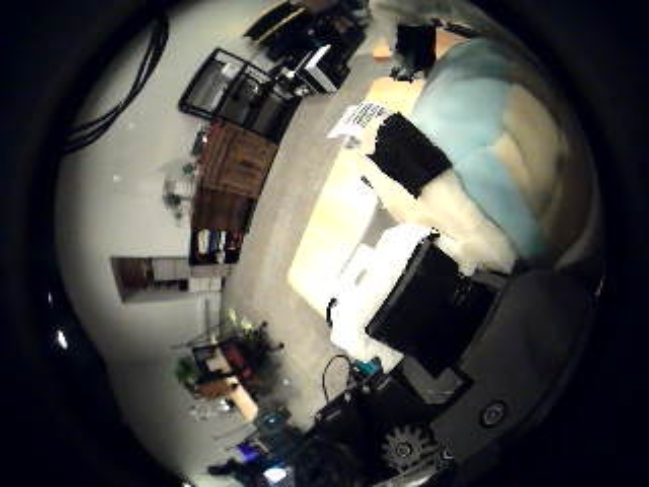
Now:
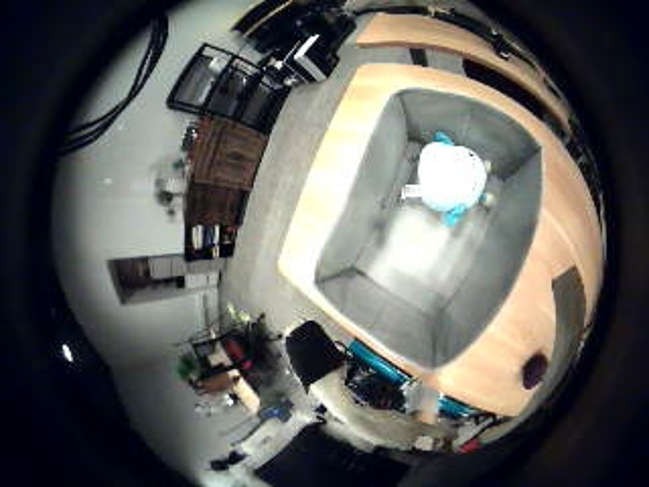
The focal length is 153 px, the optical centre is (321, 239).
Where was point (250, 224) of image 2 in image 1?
[256, 232]
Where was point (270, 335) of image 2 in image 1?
[271, 345]
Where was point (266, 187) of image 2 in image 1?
[274, 197]
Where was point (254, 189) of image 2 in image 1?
[262, 198]
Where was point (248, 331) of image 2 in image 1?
[249, 339]
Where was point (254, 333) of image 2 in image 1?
[255, 342]
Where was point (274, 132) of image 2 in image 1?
[284, 142]
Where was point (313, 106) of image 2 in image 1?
[323, 118]
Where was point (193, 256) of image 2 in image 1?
[198, 260]
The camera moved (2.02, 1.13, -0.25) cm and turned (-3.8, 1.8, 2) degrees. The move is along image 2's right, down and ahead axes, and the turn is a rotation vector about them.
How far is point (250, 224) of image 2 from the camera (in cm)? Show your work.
Match in image 1: (256, 232)
Lens distortion: small
With the camera's turn undone = (256, 232) rotated by (3.8, -1.8, -2) degrees = (250, 224)
Parallax in x = 250 - 250 = 0 px, too small to triangulate
Depth ~ 203.4 cm
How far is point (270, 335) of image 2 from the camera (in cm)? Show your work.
Match in image 1: (271, 345)
Lens distortion: too large to triangulate
Depth ~ 189.4 cm
